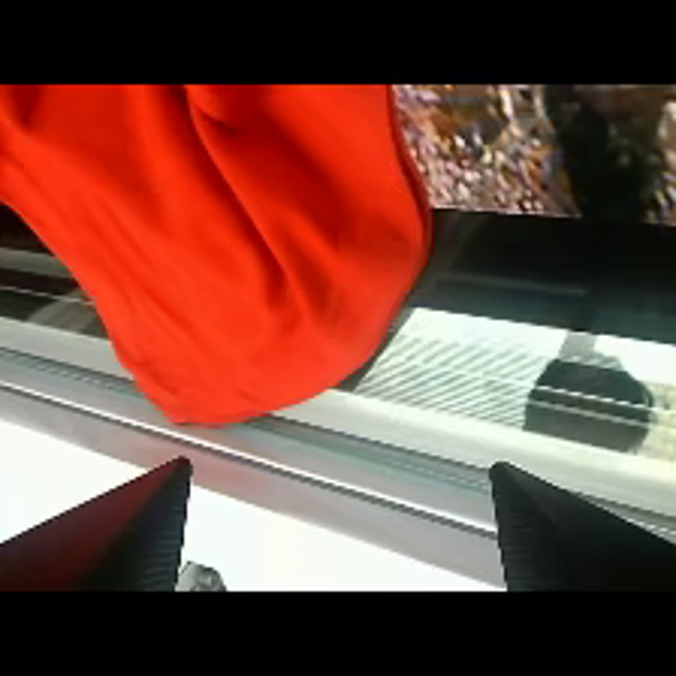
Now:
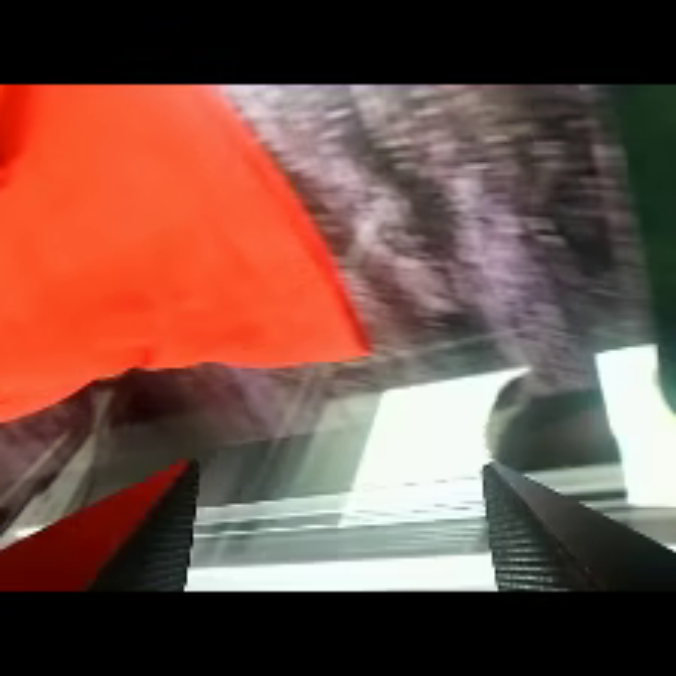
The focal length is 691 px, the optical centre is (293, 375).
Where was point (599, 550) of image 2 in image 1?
on the gripper
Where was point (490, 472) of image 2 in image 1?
on the gripper
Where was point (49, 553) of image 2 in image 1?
on the gripper
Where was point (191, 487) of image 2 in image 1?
on the gripper
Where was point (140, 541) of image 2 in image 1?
on the gripper
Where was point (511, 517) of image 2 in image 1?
on the gripper
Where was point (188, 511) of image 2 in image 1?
on the gripper
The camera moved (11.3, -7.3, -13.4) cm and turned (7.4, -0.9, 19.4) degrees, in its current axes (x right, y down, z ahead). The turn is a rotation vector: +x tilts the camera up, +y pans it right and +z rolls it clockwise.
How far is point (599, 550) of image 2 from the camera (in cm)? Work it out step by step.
Match in image 1: it moves with the camera, so can't triangulate
Estimated depth: about 11.3 cm
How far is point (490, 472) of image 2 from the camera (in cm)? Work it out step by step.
Match in image 1: it moves with the camera, so can't triangulate
Estimated depth: about 16.0 cm
